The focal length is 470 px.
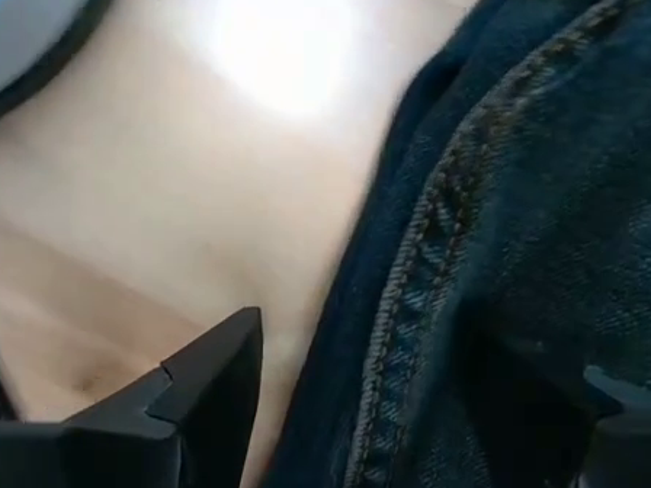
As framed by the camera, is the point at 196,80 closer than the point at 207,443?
No

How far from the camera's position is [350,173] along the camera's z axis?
0.106 meters

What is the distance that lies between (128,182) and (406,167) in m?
0.061

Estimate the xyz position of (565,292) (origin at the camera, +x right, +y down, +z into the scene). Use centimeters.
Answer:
(5.4, 1.1, 10.7)

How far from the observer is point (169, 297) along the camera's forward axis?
0.104 metres

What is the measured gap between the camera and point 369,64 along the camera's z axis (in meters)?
0.104

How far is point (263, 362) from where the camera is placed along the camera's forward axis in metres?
0.104

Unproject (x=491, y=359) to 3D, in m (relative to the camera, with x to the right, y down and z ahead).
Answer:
(0.030, 0.021, 0.085)

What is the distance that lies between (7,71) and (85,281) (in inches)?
1.82

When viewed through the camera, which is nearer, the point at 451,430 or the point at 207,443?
the point at 207,443

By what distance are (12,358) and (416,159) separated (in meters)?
0.099

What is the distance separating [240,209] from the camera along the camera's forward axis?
10.4 cm

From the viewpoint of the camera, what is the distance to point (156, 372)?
0.234 feet

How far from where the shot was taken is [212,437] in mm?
71

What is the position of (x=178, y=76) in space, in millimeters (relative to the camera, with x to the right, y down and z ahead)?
(-32, -36, 100)

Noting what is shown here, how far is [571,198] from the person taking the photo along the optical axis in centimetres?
10.8

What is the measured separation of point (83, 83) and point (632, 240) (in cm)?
12.7

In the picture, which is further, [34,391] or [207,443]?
[34,391]

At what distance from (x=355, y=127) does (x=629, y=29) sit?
0.066m

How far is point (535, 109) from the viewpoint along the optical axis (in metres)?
0.106

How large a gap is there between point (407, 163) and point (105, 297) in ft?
0.239
